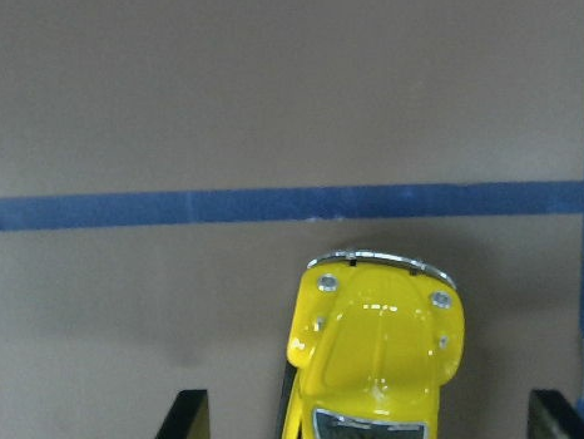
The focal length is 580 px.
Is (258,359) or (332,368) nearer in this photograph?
(332,368)

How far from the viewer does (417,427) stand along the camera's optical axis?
0.15 m

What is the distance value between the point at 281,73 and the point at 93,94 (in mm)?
54

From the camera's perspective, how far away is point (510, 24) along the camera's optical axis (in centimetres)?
16.1

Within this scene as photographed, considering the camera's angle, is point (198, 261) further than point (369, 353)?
Yes

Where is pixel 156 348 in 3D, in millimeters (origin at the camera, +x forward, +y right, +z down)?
(182, -42, 39)

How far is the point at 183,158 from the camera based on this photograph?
0.17 meters

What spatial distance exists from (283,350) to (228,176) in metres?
0.06

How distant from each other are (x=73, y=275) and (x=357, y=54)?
10.7cm

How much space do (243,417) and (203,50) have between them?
0.370ft

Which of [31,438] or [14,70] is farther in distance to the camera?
[31,438]

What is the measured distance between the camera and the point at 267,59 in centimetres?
16.5

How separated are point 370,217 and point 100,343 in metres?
0.09

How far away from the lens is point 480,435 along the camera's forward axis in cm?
18.6

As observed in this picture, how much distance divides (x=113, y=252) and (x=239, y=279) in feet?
0.13

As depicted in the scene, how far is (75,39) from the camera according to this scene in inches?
6.51

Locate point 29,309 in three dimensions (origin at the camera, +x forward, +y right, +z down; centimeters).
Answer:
(18.1, -7.9, 2.7)

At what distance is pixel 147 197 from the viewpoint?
0.569 feet

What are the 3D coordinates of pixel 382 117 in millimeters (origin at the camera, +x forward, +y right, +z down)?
(167, 27, -30)

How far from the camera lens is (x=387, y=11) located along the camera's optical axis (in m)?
0.16

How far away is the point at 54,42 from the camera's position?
0.17 m
